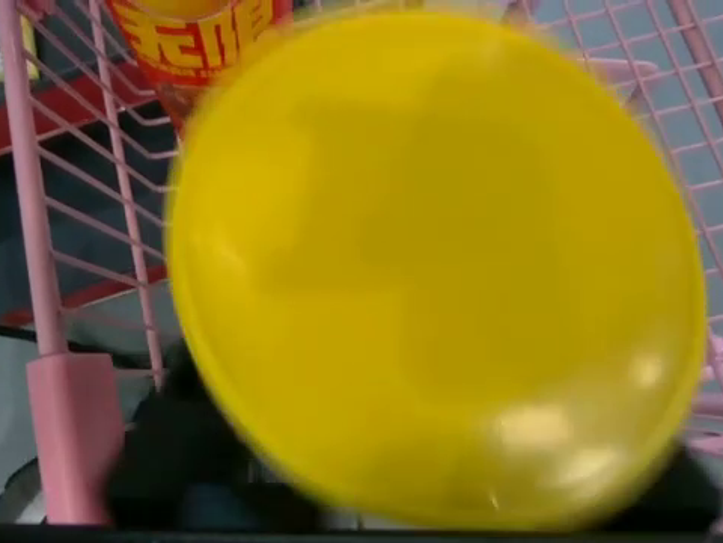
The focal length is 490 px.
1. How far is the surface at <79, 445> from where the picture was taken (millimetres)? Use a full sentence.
The camera depth at the surface at <79, 445> is 134 mm.
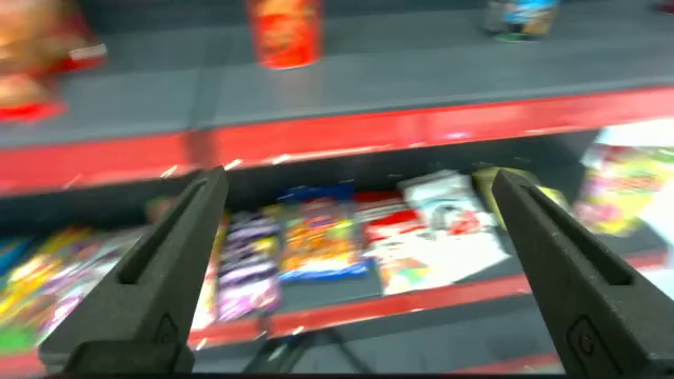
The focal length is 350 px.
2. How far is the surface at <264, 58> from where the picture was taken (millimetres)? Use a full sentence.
The camera depth at the surface at <264, 58> is 469 mm.
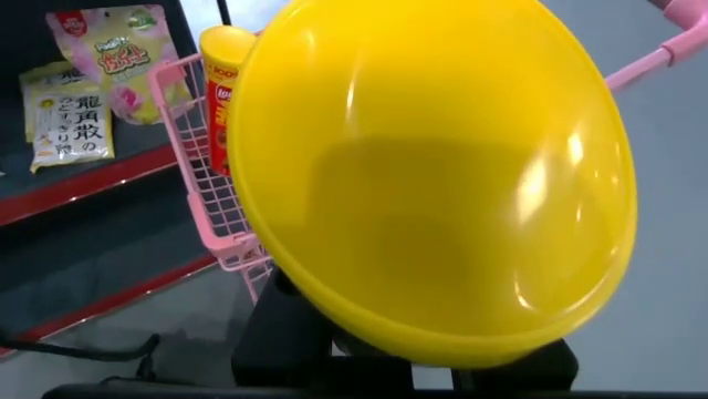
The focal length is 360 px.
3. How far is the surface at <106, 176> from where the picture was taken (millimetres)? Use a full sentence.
The camera depth at the surface at <106, 176> is 682 mm.
